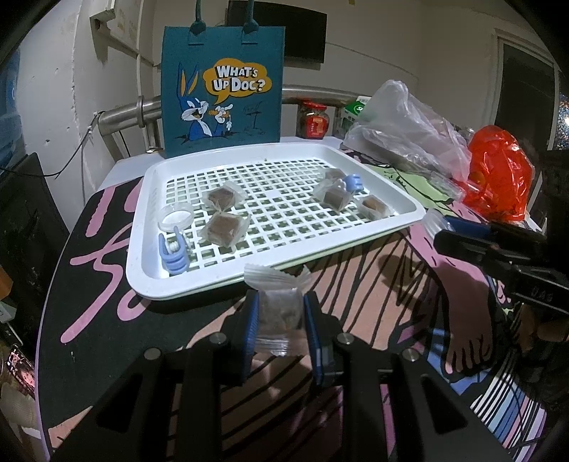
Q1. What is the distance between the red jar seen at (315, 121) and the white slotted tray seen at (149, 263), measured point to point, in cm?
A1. 52.8 cm

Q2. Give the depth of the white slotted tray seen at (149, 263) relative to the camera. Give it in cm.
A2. 15.3 cm

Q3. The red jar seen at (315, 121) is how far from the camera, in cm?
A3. 51.3 cm

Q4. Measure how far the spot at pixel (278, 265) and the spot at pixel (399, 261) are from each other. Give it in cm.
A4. 14.1 cm

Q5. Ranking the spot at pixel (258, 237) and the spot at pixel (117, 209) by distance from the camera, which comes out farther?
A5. The spot at pixel (117, 209)

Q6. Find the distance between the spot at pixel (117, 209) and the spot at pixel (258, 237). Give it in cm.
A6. 22.3 cm

